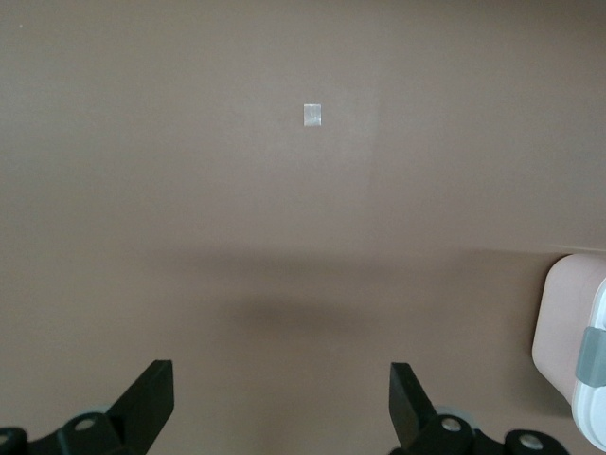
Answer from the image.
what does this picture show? A wrist camera view of a mostly bare brownish surface, with a small shiny square on it and part of a container showing at the side.
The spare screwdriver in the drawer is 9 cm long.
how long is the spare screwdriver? 9 cm
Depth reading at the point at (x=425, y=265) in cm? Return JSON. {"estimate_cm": 53.7}
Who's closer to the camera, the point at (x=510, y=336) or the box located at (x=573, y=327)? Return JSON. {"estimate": "box located at (x=573, y=327)"}
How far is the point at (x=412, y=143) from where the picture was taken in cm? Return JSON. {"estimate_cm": 50.9}
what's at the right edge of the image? pale pink container with a grey clip
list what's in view A pale pink container with a white rim and grey clip, a small shiny square, and two black gripper fingers on a plain brownish surface.
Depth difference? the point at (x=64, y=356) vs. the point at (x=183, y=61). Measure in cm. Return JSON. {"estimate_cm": 7.6}
